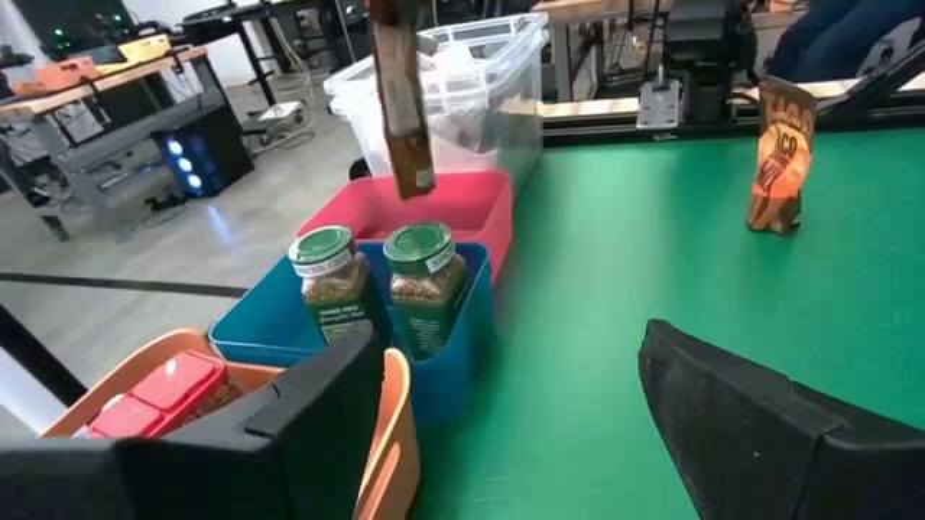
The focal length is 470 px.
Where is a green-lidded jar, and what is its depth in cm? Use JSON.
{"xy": [425, 260], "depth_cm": 28.9}
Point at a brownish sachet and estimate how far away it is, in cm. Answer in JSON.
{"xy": [788, 103], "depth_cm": 36.4}
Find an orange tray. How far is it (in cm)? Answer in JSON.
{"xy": [393, 464], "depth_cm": 22.6}
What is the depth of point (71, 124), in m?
3.499
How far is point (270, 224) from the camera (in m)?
2.885
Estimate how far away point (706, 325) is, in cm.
33.8
